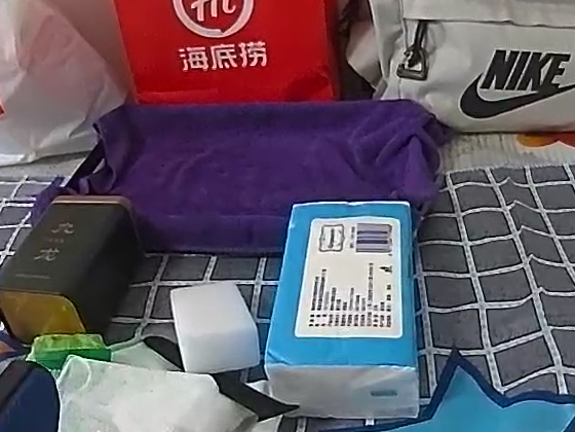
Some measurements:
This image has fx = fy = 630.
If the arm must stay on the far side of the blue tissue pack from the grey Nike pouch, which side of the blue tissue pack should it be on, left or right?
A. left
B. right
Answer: A. left
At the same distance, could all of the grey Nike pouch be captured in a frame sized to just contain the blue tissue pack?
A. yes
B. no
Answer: B. no
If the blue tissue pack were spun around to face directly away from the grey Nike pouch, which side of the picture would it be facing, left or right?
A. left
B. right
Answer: A. left
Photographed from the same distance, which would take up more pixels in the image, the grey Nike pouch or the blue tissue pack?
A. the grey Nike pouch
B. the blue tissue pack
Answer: A. the grey Nike pouch
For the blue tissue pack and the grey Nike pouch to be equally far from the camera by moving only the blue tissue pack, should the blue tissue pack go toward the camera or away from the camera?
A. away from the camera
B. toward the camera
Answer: A. away from the camera
